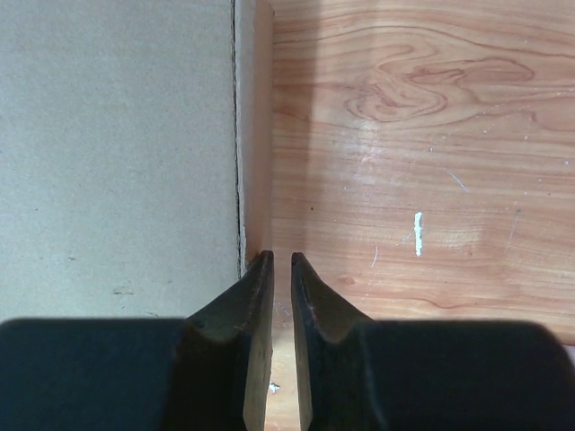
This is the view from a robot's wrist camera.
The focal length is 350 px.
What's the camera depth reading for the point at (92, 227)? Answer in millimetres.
193mm
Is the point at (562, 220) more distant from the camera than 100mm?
yes
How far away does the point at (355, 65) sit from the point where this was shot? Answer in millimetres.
156mm
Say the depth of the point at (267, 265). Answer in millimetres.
127mm
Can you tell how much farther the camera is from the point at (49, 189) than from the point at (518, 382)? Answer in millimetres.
156mm
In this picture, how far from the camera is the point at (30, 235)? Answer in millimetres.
198mm
